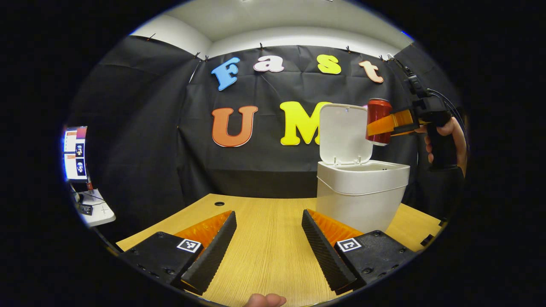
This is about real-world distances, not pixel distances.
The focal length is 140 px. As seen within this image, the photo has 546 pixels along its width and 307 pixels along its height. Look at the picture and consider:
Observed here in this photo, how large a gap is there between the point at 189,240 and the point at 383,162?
450mm

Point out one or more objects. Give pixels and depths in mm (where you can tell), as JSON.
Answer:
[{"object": "wooden table", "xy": [264, 238], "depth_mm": 356}, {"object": "bin", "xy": [360, 194], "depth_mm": 198}, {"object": "pop can", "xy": [379, 108]}, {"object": "lit monitor", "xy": [74, 151]}]

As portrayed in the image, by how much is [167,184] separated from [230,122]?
0.605 m

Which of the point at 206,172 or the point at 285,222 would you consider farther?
the point at 206,172

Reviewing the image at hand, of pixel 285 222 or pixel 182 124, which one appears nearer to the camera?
pixel 285 222

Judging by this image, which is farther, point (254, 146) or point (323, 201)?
point (254, 146)

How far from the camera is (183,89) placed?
2.390 feet

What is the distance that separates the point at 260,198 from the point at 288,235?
0.380 meters

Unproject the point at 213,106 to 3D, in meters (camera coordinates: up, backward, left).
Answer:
(0.378, -0.806, 0.392)

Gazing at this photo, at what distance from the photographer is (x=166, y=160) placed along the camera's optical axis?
0.661m

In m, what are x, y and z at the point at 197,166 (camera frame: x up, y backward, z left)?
(-0.081, -0.807, 0.492)

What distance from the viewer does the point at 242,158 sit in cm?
78.9

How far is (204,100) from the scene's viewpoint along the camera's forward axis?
2.614 ft

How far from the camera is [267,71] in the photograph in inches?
30.59

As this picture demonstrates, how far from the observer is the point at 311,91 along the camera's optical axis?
74.9 cm

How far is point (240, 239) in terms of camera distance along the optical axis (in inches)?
13.40

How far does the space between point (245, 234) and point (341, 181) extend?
357mm

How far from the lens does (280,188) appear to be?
77.4 centimetres
